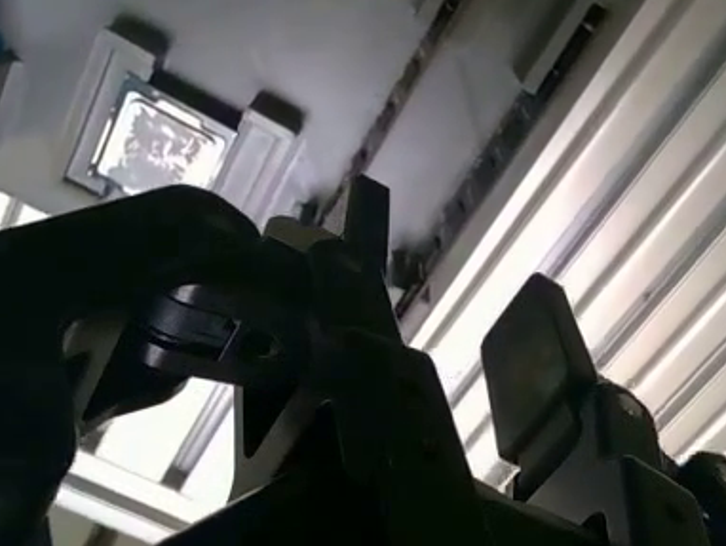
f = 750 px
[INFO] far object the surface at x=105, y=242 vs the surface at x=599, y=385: the surface at x=599, y=385
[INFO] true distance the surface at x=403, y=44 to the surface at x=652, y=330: 14.3 centimetres
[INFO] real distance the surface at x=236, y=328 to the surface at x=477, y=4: 15.8 centimetres
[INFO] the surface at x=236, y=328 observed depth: 10.1 centimetres
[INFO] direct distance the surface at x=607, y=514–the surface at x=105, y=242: 7.1 centimetres
